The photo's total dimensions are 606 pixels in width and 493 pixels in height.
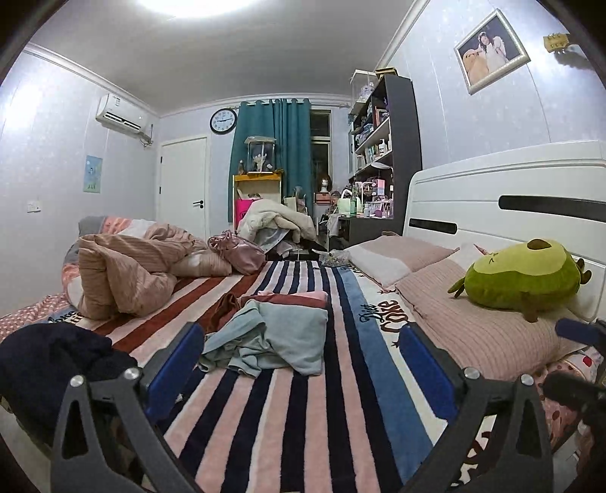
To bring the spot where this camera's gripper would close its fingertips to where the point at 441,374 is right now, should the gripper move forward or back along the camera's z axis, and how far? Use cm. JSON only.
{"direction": "back", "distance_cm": 5.9}

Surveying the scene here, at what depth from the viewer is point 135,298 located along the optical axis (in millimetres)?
573

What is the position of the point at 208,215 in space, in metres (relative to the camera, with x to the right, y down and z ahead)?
(-1.348, -0.577, 3.127)

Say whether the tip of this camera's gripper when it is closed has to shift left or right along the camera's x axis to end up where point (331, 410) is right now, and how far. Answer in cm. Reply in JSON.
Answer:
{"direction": "right", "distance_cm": 5.0}

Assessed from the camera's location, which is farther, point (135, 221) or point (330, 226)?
point (330, 226)

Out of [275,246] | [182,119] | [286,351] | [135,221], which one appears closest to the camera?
[286,351]

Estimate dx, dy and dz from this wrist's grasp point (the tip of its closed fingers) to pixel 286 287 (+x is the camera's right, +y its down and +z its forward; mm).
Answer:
(-66, 102, 870)

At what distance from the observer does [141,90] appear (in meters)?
1.94

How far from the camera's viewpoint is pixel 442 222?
3.565ft

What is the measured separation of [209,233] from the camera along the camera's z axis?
3171mm

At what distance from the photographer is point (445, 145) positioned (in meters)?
1.17

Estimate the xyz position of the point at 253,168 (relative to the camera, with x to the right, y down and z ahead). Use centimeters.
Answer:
(-63.6, -113.5, 285.5)

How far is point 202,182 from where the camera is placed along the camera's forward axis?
3.04 meters

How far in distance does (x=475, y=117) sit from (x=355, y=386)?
1369 mm

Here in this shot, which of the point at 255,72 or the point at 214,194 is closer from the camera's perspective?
the point at 255,72

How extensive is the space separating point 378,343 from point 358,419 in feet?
0.85

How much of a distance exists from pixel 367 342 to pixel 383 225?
1203mm

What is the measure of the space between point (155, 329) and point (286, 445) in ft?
1.65

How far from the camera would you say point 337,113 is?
2.87 metres

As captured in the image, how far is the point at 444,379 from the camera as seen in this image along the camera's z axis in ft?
0.23

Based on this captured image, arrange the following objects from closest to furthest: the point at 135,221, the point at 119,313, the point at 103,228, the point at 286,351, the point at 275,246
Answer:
the point at 286,351 → the point at 119,313 → the point at 103,228 → the point at 135,221 → the point at 275,246

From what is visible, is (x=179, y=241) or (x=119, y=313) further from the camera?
(x=179, y=241)

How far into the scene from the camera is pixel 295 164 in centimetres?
290.0

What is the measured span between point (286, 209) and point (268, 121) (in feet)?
5.46

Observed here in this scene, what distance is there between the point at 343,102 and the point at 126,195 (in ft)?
10.84

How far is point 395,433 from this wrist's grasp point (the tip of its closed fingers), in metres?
0.31

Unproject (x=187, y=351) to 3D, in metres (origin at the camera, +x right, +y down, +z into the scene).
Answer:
(-0.054, 0.045, 0.093)
